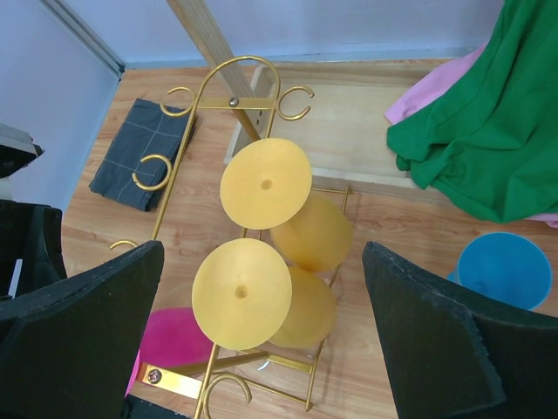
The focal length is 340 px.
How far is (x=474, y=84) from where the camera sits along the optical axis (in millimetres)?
517

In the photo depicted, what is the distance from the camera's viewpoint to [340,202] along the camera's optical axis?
0.59 metres

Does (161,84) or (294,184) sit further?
(161,84)

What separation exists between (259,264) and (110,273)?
0.455 ft

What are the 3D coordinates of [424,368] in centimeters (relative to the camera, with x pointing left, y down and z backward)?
(-4.0, 4.4, -9.1)

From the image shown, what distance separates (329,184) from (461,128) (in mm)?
221

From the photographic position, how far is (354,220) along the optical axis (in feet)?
1.89

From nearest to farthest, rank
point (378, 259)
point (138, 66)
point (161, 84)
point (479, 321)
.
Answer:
point (479, 321)
point (378, 259)
point (161, 84)
point (138, 66)

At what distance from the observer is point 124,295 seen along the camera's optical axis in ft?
0.37

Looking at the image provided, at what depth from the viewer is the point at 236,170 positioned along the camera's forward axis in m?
0.27

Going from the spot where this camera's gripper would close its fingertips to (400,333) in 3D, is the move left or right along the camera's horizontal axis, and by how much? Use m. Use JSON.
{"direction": "right", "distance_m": 0.046}

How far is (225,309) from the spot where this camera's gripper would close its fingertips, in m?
0.10

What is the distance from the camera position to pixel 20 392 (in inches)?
2.72

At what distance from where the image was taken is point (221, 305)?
23.5 cm

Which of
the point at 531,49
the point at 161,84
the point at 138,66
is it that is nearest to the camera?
the point at 531,49

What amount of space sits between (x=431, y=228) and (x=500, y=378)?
51.4 cm

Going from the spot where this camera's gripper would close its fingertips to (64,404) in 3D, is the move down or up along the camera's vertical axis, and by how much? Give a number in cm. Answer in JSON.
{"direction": "down", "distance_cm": 2.9}

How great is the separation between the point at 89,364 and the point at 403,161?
0.55 m

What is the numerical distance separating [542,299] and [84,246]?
2.575ft

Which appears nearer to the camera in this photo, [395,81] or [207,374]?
[207,374]

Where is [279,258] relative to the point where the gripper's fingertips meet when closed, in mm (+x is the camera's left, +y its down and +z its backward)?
(-9, 16, -84)

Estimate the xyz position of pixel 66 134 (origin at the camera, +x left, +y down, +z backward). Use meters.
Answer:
(0.518, -0.178, -0.829)

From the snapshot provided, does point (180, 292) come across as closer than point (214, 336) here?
No

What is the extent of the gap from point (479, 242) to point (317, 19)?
0.52 m

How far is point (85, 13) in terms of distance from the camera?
0.79 m

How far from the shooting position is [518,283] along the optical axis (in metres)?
0.38

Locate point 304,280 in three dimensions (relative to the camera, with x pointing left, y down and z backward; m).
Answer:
(-0.027, 0.069, -0.320)
